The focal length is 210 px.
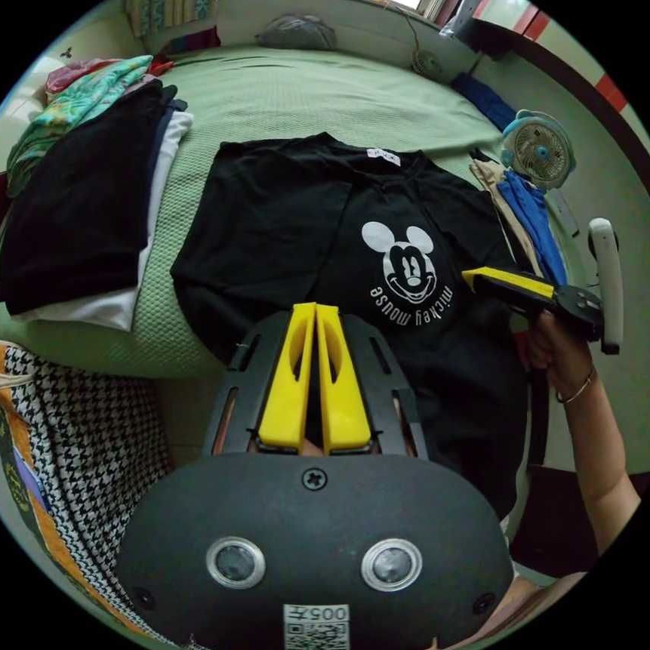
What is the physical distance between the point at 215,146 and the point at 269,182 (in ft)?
0.454

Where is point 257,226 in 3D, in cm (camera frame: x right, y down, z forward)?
(-8.6, -12.5, 24.5)

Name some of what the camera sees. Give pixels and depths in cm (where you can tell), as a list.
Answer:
- checked cloth (74, 442)
- black t-shirt (278, 223): 25.1 cm

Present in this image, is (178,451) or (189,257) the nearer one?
(189,257)

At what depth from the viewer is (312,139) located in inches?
10.66

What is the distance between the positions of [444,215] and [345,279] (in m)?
0.237

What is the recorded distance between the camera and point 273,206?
25.2 centimetres

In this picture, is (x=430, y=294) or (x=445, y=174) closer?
(x=430, y=294)

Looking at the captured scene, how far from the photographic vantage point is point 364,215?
275mm

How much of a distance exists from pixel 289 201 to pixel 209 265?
0.450ft

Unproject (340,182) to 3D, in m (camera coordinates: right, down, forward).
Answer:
(0.025, -0.213, 0.275)

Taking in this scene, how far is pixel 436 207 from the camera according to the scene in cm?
31.3

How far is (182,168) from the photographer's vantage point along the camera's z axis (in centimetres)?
22.7

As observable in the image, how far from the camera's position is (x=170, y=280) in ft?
0.716

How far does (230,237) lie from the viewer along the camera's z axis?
0.235 m

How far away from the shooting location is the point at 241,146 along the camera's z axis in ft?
0.777

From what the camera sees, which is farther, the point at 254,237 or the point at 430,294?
the point at 430,294

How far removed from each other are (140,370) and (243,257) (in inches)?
8.81
